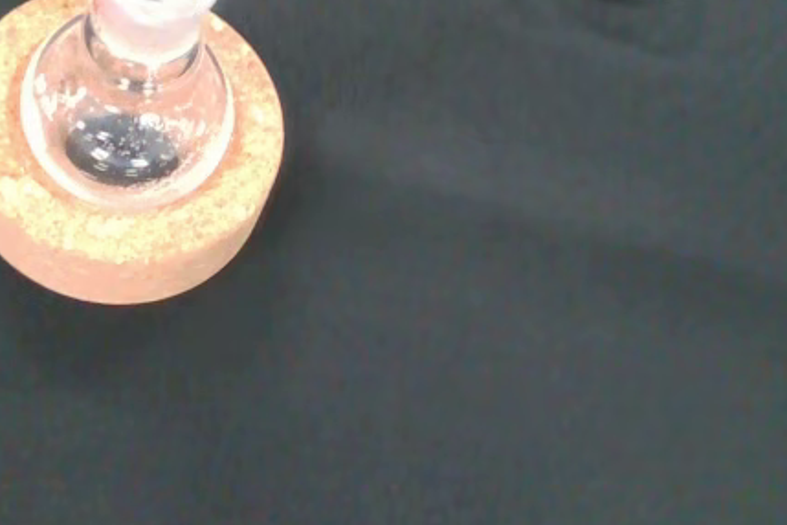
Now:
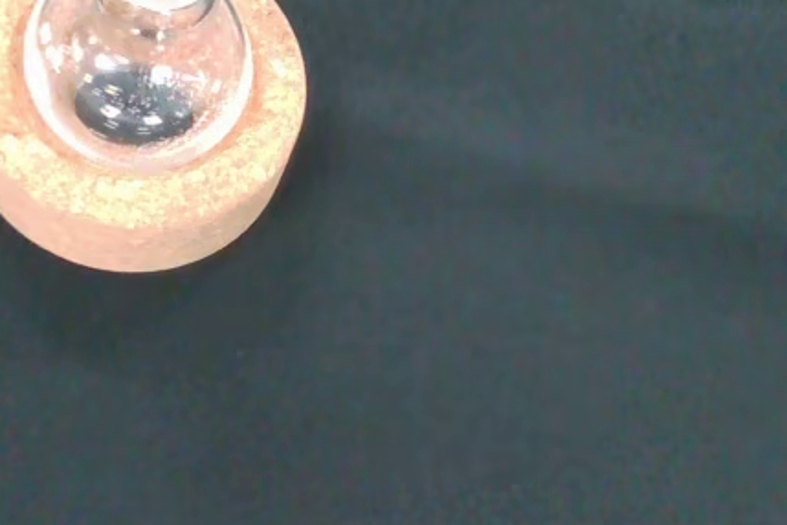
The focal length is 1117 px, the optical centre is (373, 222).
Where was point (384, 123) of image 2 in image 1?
[356, 165]
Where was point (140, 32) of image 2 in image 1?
[128, 83]
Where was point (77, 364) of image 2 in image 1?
[66, 390]
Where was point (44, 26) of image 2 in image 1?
[40, 76]
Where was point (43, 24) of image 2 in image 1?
[38, 75]
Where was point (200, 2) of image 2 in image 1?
[184, 57]
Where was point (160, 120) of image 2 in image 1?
[147, 162]
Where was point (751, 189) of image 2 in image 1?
[699, 228]
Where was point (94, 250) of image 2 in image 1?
[85, 284]
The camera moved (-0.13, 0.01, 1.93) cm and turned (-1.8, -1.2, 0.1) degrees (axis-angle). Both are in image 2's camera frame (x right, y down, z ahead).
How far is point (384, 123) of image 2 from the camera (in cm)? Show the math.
In image 1: (356, 165)
Lens distortion: small
With the camera's turn undone = (356, 165) rotated by (1.8, 1.2, -0.1) degrees = (379, 130)
Parallax in y = 130 − 123 = 7 px, too small to triangulate
Depth ≈ 30.1 cm
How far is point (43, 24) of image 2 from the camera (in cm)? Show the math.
In image 1: (38, 75)
Lens distortion: small
With the camera's turn undone = (38, 75) rotated by (1.8, 1.2, -0.1) degrees = (62, 41)
Parallax in x = 62 − 43 = 19 px
Pixels from centre = 62 − 373 = -311 px
Depth = (focal length × move right − pixels from centre × move ahead) / parallax = (1117 × (-0.13) − (-311) × 1.93) / 19 = (-145.21 − (-600.23)) / 19 = 455.02 / 19 = 23.9 cm
